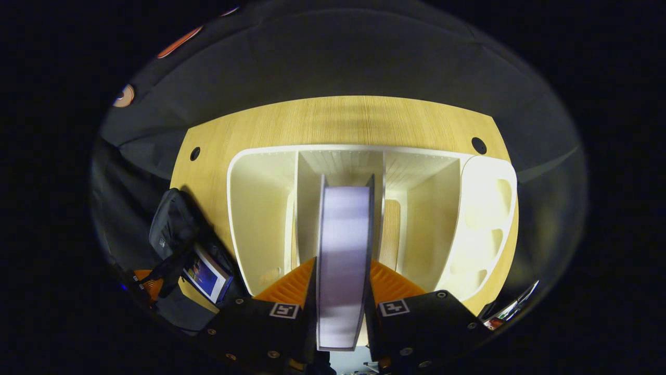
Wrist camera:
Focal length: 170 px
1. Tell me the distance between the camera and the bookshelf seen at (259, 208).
Approx. 236 millimetres.
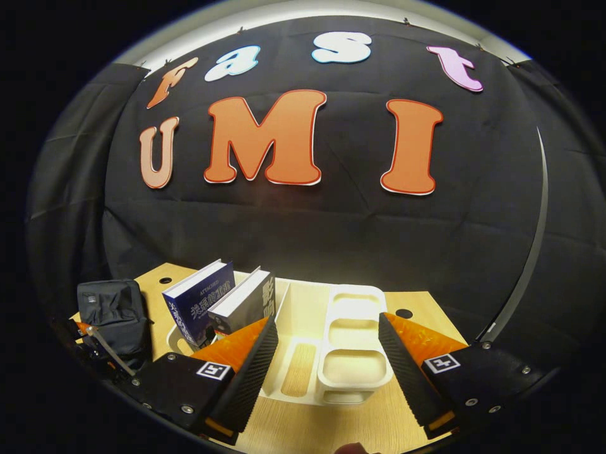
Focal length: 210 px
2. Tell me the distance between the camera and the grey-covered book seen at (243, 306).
Approx. 230 millimetres.
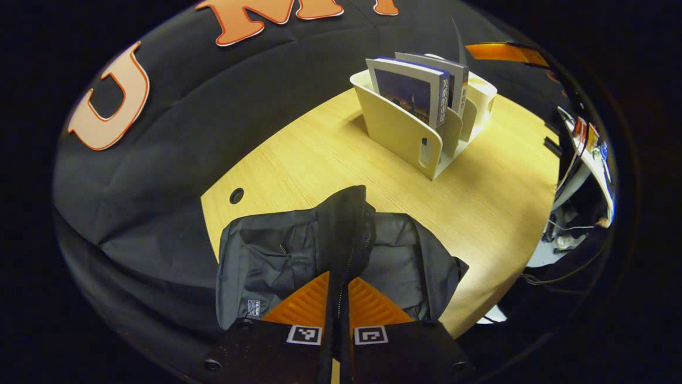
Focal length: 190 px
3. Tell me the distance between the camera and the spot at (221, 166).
Approx. 515 millimetres.
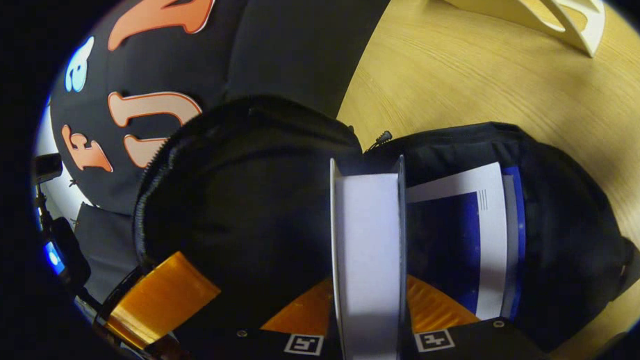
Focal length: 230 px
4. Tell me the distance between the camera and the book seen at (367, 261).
Approx. 98 millimetres.
